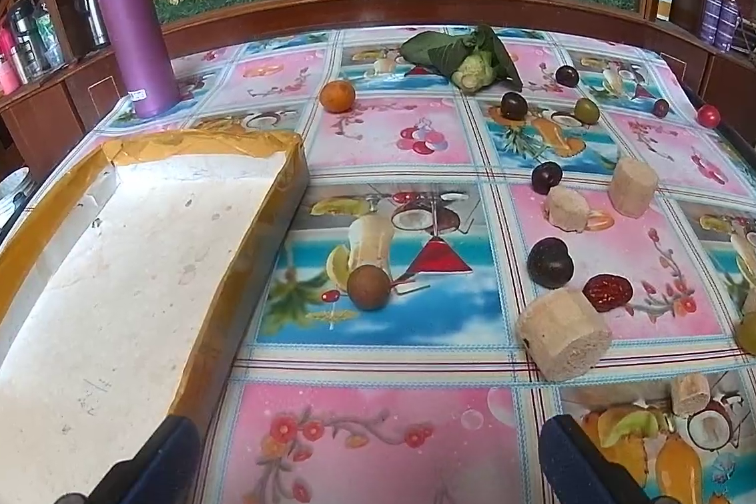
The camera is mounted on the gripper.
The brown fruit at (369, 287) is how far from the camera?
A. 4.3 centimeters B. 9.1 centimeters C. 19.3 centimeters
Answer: C.
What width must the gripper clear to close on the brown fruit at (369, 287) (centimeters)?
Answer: 2.1 centimeters
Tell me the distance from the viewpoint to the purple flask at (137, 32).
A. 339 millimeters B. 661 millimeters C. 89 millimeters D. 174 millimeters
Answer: A.
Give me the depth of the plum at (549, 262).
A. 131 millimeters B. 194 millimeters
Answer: B.
